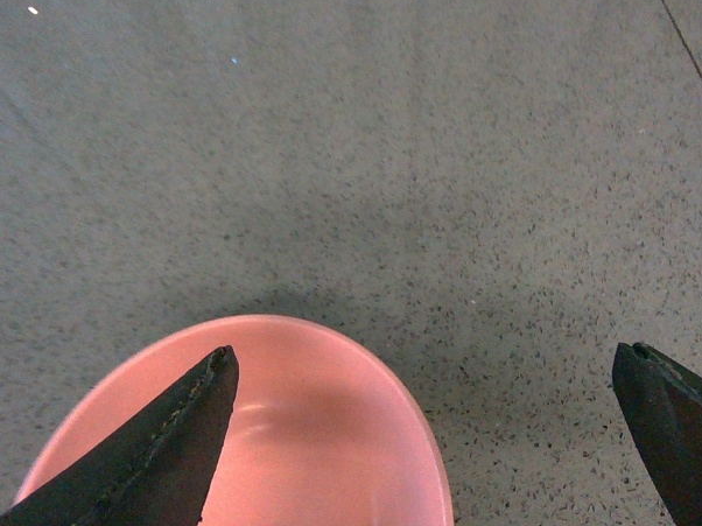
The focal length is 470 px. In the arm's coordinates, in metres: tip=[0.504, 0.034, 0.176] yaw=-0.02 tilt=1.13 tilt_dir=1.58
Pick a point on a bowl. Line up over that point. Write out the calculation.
Bowl: at (330, 444)
Spot straight below the gripper: (409, 429)
Error right in the picture ≈ -0.034 m
Error up in the picture ≈ 0.006 m (as if seen from straight overhead; perspective puts the point's pixel below the landing spot)
Picture right, in the arm's axes = (cos(yaw), sin(yaw)) = (cos(-0.02), sin(-0.02)) = (1.000, -0.020)
Picture up, in the arm's axes = (-sin(yaw), cos(yaw)) = (0.020, 1.000)
Move = error right * picture right + error up * picture up = -0.034 * (1.000, -0.020) + 0.006 * (0.020, 1.000) = (-0.034, 0.007) m
Goal = tip + move = (0.504, 0.034) + (-0.034, 0.007) = (0.470, 0.041) m
Length of the move = sqrt((-0.034)^2 + 0.007^2) = 0.035 m
Already lined up (within 0.02 m)? 0.035 >= 0.02, so no
